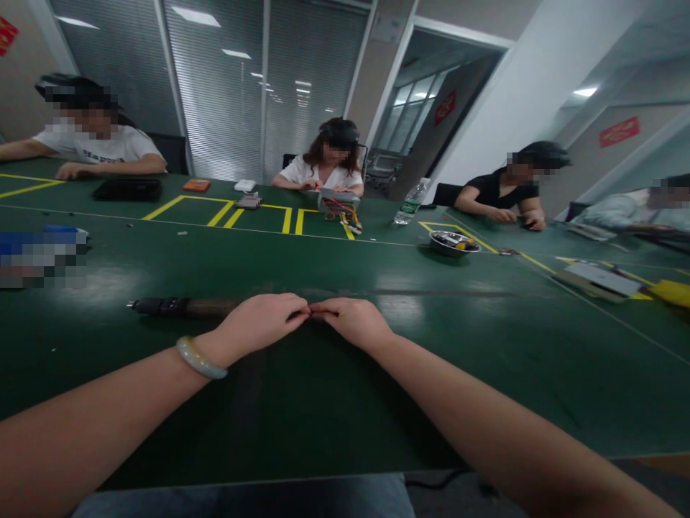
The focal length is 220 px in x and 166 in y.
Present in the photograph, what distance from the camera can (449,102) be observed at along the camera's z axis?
250.3cm

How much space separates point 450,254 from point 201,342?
0.762m

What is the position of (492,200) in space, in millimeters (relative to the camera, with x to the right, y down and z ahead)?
(893, -479, 1495)

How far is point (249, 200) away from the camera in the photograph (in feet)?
2.677

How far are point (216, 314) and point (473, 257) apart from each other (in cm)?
78.5

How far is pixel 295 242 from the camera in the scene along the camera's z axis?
62.7 cm

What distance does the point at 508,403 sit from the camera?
0.254 m

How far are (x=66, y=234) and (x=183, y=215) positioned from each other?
262 millimetres

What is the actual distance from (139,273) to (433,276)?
2.210 feet

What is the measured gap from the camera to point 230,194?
2.788 feet

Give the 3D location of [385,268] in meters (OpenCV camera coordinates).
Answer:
(0.103, 0.034, 0.613)

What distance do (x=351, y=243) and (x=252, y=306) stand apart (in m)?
0.455

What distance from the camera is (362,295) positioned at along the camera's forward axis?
1.579 feet

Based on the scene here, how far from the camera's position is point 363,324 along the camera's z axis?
322 mm

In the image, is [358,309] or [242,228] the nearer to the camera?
[358,309]

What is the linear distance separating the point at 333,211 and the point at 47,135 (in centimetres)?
110.2

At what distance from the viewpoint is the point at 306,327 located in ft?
1.122

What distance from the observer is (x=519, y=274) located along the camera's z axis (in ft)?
2.455

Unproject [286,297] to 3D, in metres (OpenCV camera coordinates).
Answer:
(-0.086, 0.075, 0.312)
